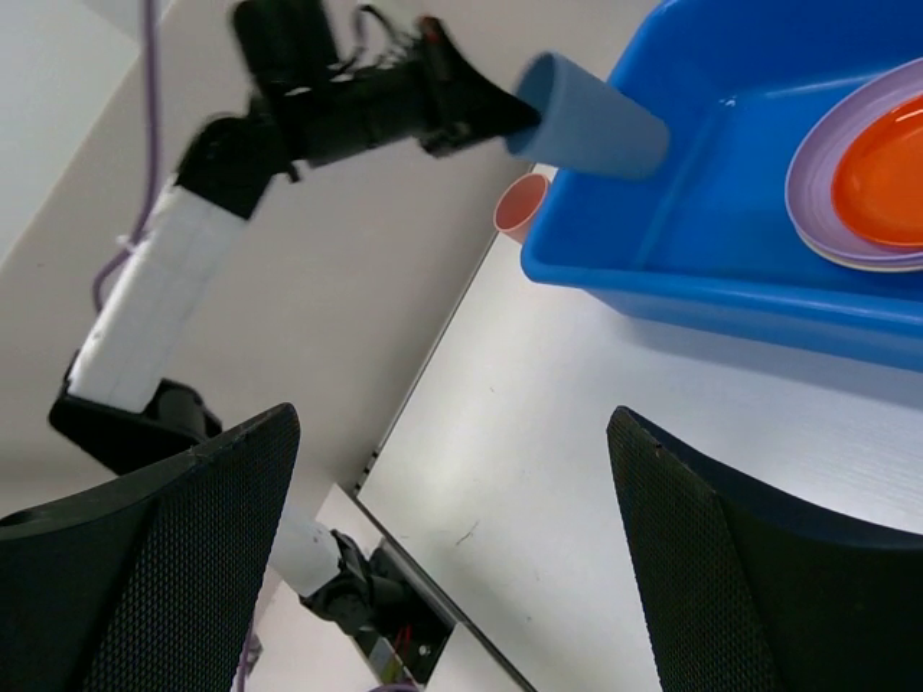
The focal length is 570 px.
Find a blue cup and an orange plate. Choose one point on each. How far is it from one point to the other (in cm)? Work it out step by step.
Blue cup: at (594, 130), depth ≈ 48.8 cm
Orange plate: at (876, 188), depth ≈ 47.9 cm
Offset in the image plane ≈ 24.5 cm
Depth offset = 48.8 - 47.9 = 0.9 cm
Distance = sqrt(offset in the image plane^2 + depth offset^2) = sqrt(24.5^2 + 0.9^2) = 24.5 cm
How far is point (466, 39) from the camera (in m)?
0.879
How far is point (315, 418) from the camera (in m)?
0.899
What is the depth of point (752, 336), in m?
0.517
